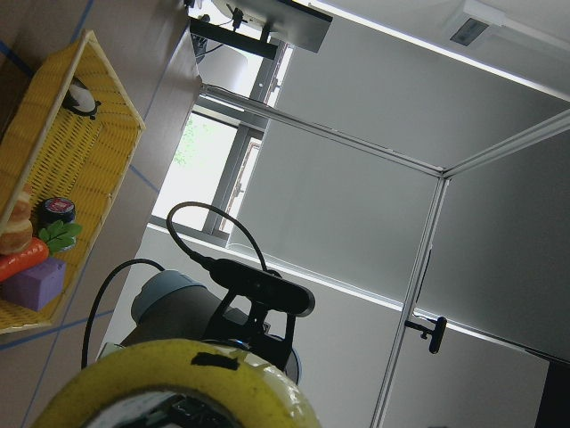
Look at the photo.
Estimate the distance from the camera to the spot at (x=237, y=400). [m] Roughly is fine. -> 0.15
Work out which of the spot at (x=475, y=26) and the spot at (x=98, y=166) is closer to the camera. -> spot at (x=98, y=166)
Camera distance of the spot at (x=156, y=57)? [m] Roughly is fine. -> 0.92
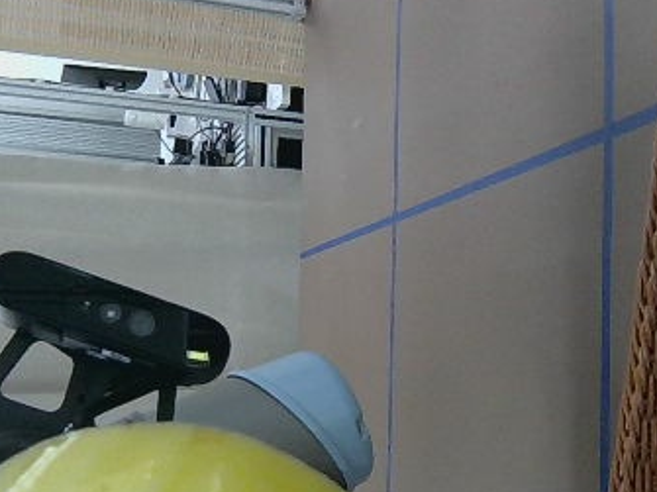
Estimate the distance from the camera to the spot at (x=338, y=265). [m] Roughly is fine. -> 1.20
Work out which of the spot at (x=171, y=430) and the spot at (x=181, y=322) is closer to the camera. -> spot at (x=171, y=430)
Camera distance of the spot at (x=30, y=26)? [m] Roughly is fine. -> 1.80
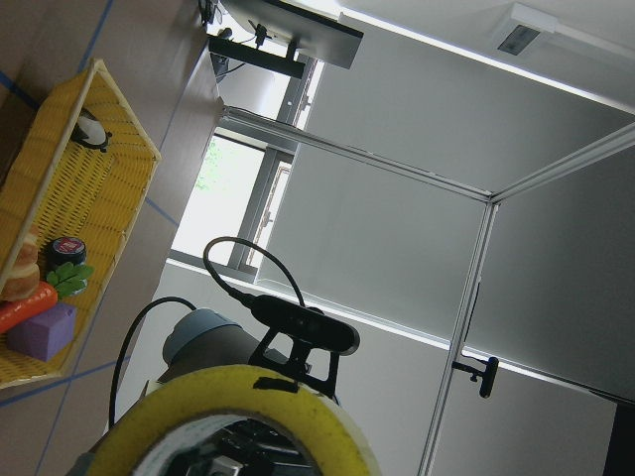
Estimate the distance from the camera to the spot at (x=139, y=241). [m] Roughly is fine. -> 1.08
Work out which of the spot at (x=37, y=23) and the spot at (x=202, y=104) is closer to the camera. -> spot at (x=37, y=23)
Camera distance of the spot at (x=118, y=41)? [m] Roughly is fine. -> 0.68
